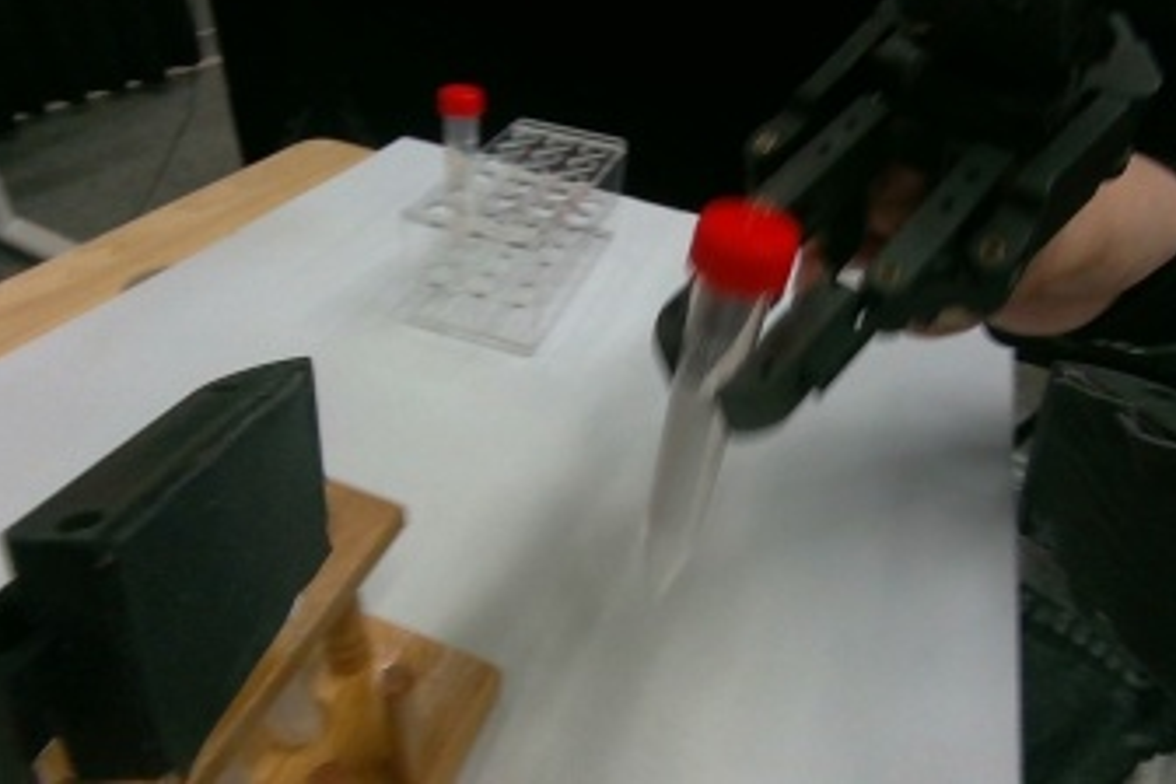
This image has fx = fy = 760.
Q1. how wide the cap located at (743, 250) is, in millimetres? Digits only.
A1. 20

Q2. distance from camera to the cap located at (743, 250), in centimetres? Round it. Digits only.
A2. 15

